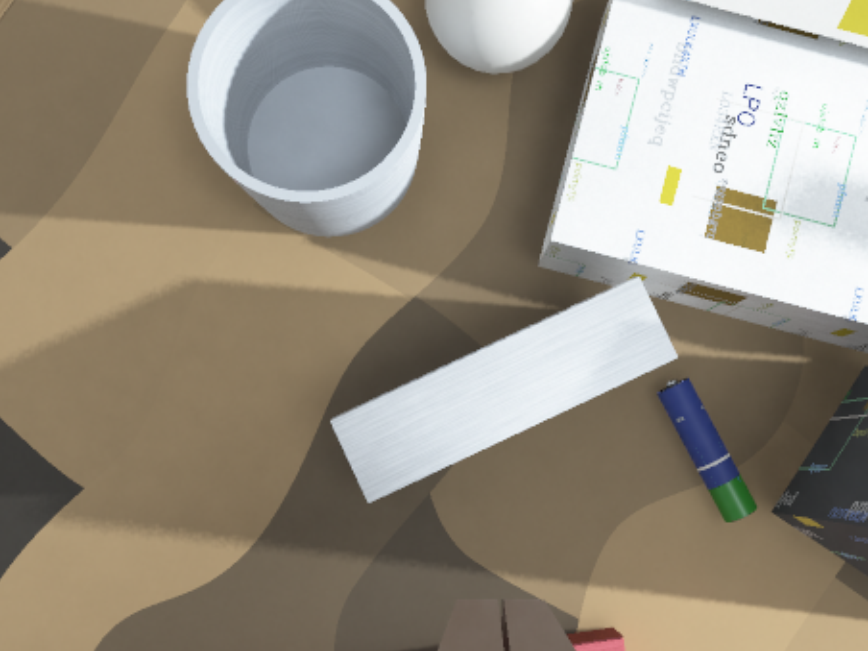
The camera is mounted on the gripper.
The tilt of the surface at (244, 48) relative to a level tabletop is 86°.
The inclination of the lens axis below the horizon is 82°.
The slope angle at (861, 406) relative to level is 90°.
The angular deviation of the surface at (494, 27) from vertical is 39°.
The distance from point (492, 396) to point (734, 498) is 9.1 centimeters.
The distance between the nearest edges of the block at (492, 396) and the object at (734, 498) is 0.9 centimeters.
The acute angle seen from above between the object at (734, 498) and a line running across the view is 63°.
